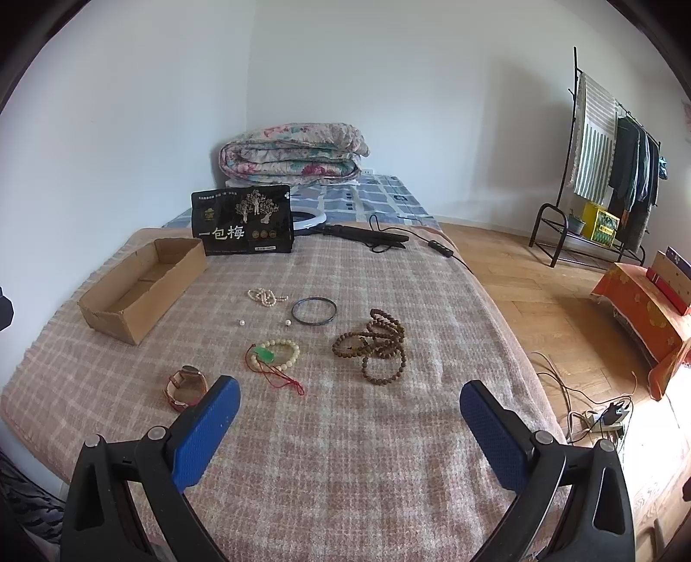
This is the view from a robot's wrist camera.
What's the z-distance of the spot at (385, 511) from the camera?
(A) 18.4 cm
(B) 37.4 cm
A
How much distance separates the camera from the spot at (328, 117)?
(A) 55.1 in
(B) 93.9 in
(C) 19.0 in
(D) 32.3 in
A
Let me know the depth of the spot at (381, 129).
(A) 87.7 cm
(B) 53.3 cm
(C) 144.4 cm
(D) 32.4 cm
C
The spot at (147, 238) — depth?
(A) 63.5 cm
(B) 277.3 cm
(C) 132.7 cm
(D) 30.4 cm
A
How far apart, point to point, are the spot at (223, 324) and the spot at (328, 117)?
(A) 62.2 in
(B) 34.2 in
A
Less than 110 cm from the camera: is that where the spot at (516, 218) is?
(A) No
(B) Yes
A
